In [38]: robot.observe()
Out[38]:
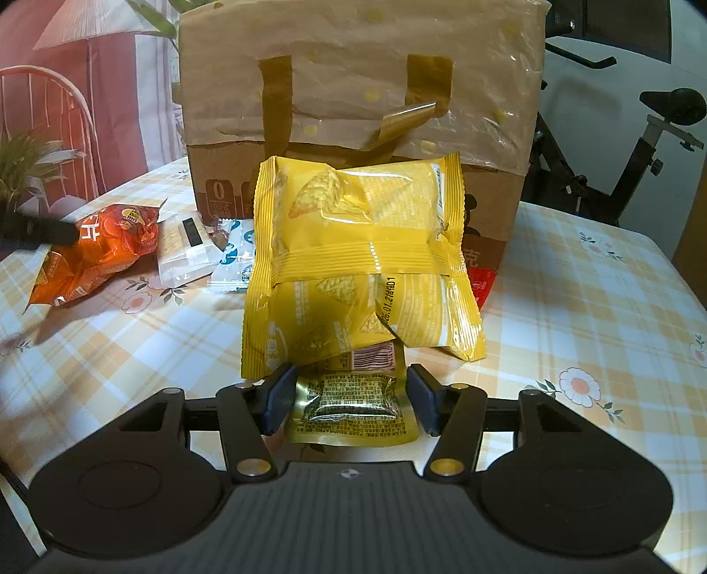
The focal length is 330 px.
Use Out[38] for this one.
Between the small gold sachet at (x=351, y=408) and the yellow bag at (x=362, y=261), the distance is 5.9 cm.
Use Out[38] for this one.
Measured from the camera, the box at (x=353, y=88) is 19.0 cm away.
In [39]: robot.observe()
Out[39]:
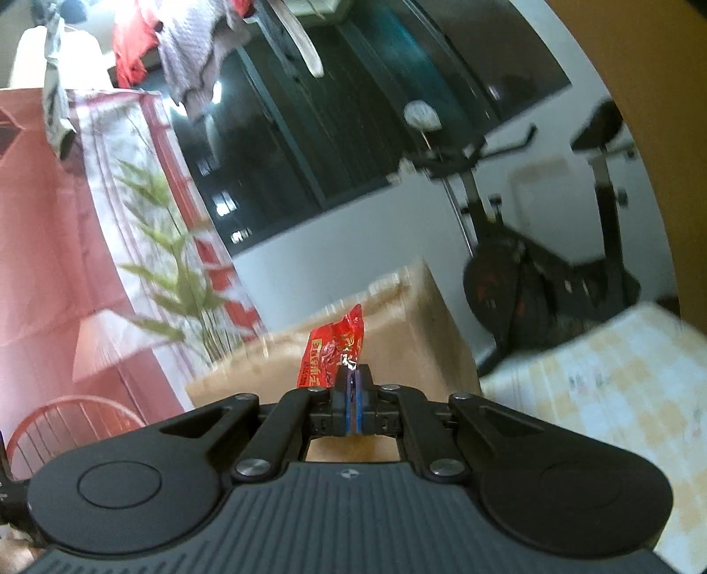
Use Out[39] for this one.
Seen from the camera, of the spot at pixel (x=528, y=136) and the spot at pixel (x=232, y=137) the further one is the spot at pixel (x=232, y=137).
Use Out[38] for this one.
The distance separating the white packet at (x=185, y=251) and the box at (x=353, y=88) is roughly 16.9 cm.
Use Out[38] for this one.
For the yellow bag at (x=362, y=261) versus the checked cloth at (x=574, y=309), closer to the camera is the yellow bag.
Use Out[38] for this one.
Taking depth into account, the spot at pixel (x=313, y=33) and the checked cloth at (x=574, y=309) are 27.9 cm apart.
